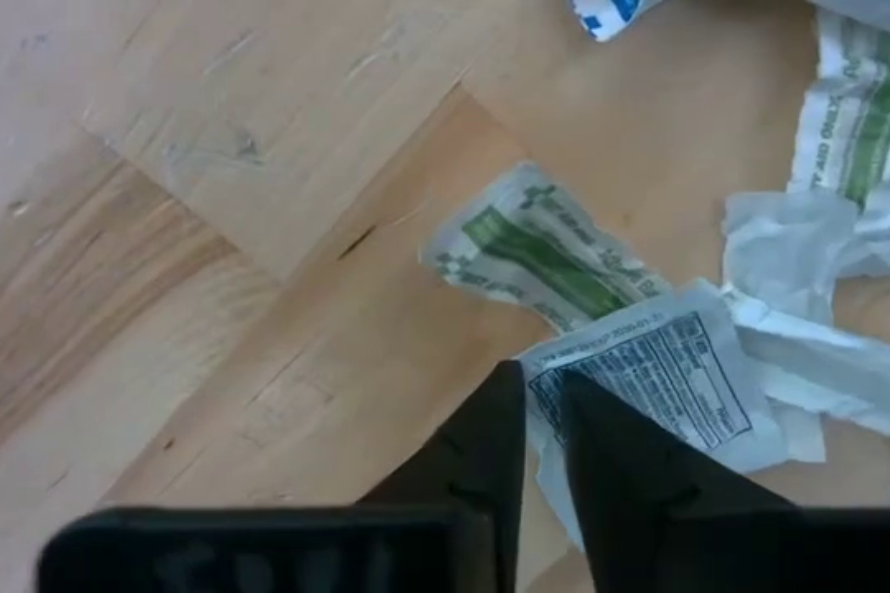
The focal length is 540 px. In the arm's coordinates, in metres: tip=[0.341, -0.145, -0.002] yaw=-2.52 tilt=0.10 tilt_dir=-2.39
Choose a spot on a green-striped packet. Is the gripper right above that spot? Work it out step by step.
Green-striped packet: pixel (880, 89)
Spot straight below the gripper: (542, 395)
Offset right in the image ≈ 0.043 m
Offset up in the image ≈ 0.058 m
Image right, in the arm's axes = (cos(yaw), sin(yaw)) = (cos(-2.52), sin(-2.52)) = (-0.813, -0.582)
Image up, in the arm's axes = (-sin(yaw), cos(yaw)) = (0.582, -0.813)
Move = offset right × image right + offset up × image up = 0.043 × (-0.813, -0.582) + 0.058 × (0.582, -0.813) = (-0.001, -0.072) m
Target = tip + move = (0.341, -0.145) + (-0.001, -0.072) = (0.340, -0.217) m
Length of the move = √((-0.001)² + (-0.072)²) = 0.072 m
Lined up (within 0.02 m)? 0.072 ≥ 0.02, so no
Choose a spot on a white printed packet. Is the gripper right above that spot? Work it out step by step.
White printed packet: pixel (658, 353)
Spot straight below the gripper: (542, 395)
Offset right in the image ≈ 0.016 m
Offset up in the image ≈ 0.017 m
Image right, in the arm's axes = (cos(yaw), sin(yaw)) = (cos(-2.52), sin(-2.52)) = (-0.813, -0.582)
Image up, in the arm's axes = (-sin(yaw), cos(yaw)) = (0.582, -0.813)
Move = offset right × image right + offset up × image up = 0.016 × (-0.813, -0.582) + 0.017 × (0.582, -0.813) = (-0.003, -0.023) m
Target = tip + move = (0.341, -0.145) + (-0.003, -0.023) = (0.338, -0.168) m
Length of the move = √((-0.003)² + (-0.023)²) = 0.023 m
Lined up (within 0.02 m)? 0.023 ≥ 0.02, so no
